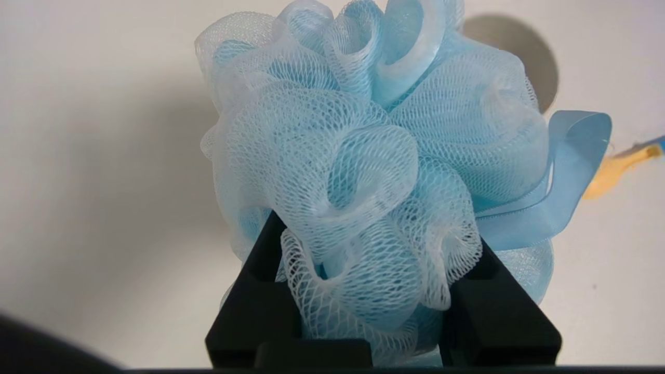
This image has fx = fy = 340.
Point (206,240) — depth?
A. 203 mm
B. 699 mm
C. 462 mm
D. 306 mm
D
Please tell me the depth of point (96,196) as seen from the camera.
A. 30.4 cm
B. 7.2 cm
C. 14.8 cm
A
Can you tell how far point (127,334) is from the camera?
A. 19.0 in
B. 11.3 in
B
